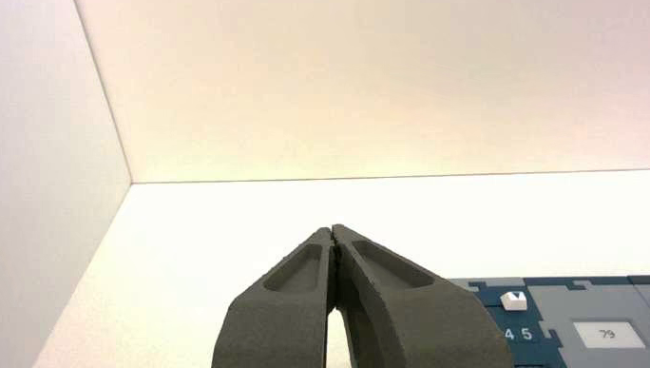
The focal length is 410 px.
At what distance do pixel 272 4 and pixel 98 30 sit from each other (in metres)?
0.24

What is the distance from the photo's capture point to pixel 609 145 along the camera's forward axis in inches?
25.80

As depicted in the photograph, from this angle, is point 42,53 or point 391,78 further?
point 391,78

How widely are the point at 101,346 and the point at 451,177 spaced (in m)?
0.54

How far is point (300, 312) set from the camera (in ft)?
0.26

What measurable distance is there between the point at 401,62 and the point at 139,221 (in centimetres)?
44.5

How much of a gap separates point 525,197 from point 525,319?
307mm

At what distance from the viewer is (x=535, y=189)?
2.118ft

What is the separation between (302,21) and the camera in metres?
0.54

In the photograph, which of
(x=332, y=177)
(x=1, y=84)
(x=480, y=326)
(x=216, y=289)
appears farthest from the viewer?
(x=332, y=177)

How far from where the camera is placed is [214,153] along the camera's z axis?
2.138 ft

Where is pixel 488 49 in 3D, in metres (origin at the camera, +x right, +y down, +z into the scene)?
(0.222, -0.183, 0.563)

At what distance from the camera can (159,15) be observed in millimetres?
527

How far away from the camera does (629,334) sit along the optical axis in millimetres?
357

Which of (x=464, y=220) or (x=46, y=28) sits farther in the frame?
(x=464, y=220)

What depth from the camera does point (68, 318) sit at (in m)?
0.47

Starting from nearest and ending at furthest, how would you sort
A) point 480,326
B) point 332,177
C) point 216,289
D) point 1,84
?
1. point 480,326
2. point 1,84
3. point 216,289
4. point 332,177

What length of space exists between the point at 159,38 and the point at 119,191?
0.813 feet

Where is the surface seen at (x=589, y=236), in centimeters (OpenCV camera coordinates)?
(35.4, 7.0, 56.8)

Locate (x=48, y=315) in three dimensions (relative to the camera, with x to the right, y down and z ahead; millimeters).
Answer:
(-317, 151, 458)

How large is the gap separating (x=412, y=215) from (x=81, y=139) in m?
0.47

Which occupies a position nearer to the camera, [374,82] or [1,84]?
[1,84]

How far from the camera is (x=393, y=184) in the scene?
2.165 ft
